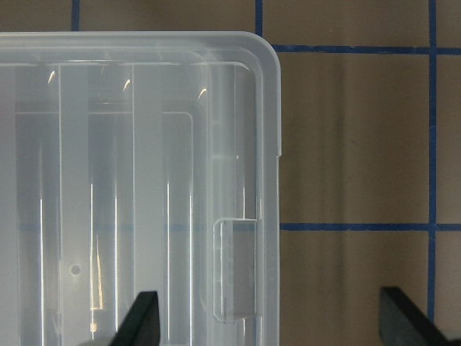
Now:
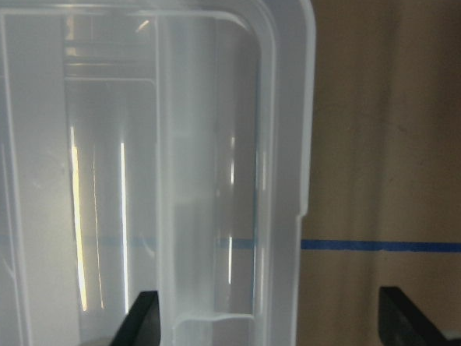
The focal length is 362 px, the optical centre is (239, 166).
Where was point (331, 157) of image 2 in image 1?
[306, 162]
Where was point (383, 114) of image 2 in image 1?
[340, 132]
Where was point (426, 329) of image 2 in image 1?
on the gripper
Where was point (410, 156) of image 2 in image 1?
[361, 160]
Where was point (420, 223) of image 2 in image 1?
[374, 209]
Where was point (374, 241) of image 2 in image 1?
[342, 223]
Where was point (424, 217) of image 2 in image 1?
[376, 204]
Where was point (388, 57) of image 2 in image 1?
[339, 94]
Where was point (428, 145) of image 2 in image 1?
[373, 152]
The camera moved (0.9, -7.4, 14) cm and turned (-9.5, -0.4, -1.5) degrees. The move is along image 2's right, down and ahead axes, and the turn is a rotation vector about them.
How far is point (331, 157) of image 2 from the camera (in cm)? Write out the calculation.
Same point in image 1: (306, 162)
Lens distortion: small
Without the rotation = (306, 162) rotated by (9.5, 0.4, 1.5) degrees = (311, 103)
Parallax in y = 103 - 157 = -54 px
Pixels from centre = 103 - 166 = -63 px
Depth = (focal length · move down - pixels from centre · move ahead) / parallax = (362 · (-7.4) - (-63) · 14) / (-54) = (-2678.8 - (-882)) / (-54) = -1796.8 / (-54) = 33.3 cm
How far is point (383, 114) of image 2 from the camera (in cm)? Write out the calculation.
Same point in image 1: (340, 132)
Lens distortion: small
Without the rotation = (340, 132) rotated by (9.5, 0.4, 1.5) degrees = (347, 73)
Parallax in y = 73 - 114 = -41 px
Pixels from centre = 73 - 166 = -93 px
Depth = (focal length · move down - pixels from centre · move ahead) / parallax = (362 · (-7.4) - (-93) · 14) / (-41) = (-2678.8 - (-1302)) / (-41) = -1376.8 / (-41) = 33.6 cm
